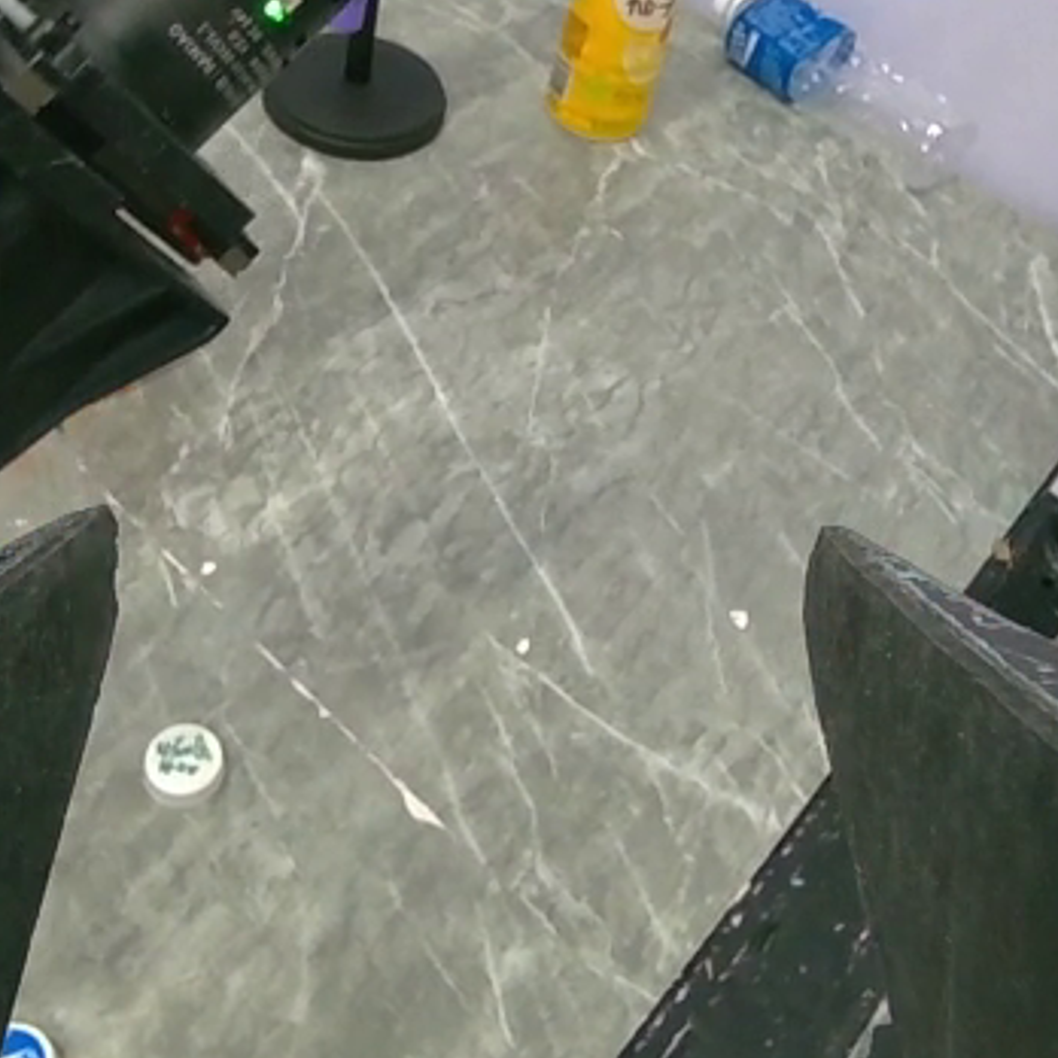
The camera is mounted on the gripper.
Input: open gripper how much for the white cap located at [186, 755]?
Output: That'd be about 3.0 centimeters.
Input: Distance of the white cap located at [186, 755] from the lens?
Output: Approximately 45.9 centimeters.
